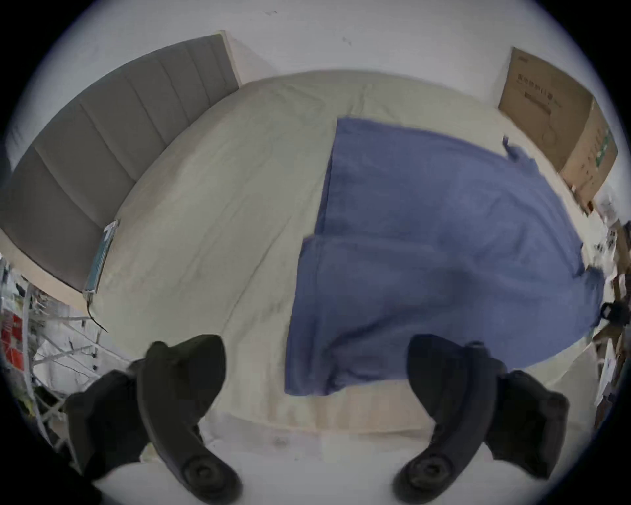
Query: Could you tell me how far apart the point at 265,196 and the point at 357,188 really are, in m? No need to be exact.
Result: 0.11 meters
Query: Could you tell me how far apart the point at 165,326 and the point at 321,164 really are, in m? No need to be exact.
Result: 0.28 meters
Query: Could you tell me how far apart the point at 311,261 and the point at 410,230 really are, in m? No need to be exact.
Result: 0.10 meters
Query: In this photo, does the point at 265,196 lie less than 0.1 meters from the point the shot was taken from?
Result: no
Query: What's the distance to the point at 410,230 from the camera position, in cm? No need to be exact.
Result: 17 centimeters
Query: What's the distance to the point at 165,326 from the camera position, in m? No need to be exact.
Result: 0.15 meters
